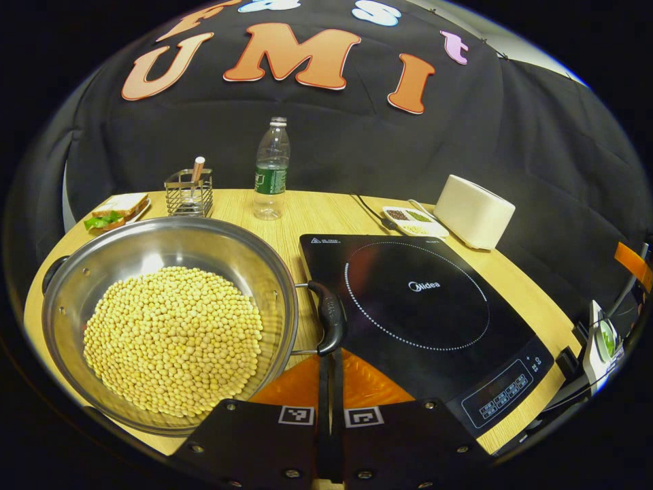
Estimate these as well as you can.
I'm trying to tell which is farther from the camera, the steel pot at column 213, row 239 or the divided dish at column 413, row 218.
the divided dish

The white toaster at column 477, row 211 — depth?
41.0 centimetres

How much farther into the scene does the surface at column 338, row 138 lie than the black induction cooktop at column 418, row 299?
38.1 centimetres

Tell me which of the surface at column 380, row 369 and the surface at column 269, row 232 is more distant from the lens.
the surface at column 269, row 232

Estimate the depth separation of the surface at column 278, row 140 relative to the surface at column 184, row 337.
18.8 centimetres

